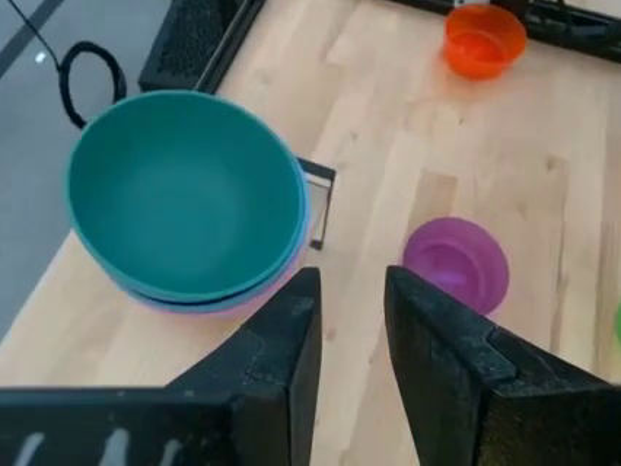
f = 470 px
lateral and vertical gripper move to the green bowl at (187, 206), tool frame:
Left: 4.1 inches; down: 2.2 inches.
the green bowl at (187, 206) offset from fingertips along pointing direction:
8.6 inches.
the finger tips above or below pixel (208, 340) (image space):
Above.
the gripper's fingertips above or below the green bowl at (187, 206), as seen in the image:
Below.
